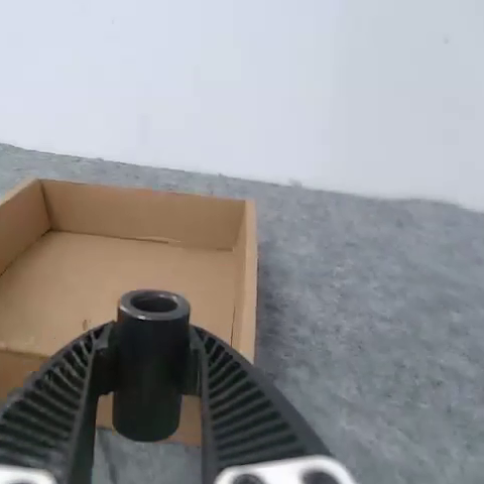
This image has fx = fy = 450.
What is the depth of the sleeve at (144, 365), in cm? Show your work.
Actual size ≈ 1.9 cm
Edge pixels: (114, 365), (188, 365)
Size in the image = 188 - 114 = 74 px
Depth = focal length * actual size / size in the image = 450 * 1.9 / 74 = 11.6 cm
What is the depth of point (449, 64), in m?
0.347
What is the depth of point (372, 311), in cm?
26.6
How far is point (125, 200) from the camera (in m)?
0.314
